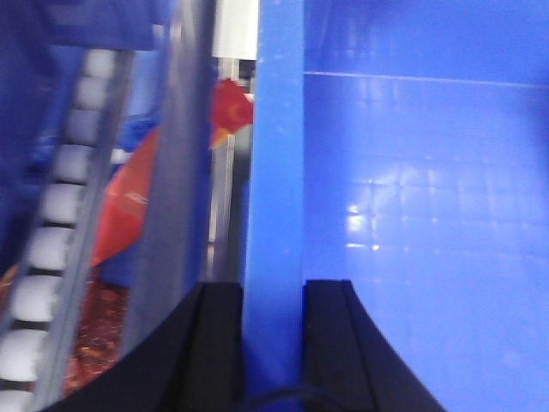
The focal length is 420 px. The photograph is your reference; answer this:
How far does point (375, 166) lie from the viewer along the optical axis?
0.300m

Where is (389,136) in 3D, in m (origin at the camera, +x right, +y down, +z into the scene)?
(0.091, -0.038, 0.310)

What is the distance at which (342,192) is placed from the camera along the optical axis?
0.962 feet

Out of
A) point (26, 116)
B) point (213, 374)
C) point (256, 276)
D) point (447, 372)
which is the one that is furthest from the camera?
point (26, 116)

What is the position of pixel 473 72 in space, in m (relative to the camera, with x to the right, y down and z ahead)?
(0.159, -0.089, 0.323)

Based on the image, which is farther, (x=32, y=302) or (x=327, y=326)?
(x=32, y=302)

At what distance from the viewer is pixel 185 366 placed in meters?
0.081

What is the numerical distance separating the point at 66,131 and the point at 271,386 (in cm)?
33.5

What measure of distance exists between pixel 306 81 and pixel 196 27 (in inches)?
4.16

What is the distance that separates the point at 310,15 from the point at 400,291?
19.1cm

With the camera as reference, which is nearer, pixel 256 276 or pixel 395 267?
pixel 256 276

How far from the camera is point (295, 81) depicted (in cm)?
16.0

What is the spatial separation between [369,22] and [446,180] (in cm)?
12.1

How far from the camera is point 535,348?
275mm

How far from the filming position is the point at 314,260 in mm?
283

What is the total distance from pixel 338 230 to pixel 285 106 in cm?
15.1

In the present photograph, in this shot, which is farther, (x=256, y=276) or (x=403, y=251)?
(x=403, y=251)

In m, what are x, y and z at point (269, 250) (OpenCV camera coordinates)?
(0.002, 0.017, 0.116)

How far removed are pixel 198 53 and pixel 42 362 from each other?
250 millimetres

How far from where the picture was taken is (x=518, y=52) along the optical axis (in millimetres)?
306

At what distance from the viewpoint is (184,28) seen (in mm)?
351

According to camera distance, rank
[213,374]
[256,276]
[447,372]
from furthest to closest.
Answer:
[447,372], [256,276], [213,374]

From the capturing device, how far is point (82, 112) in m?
0.376
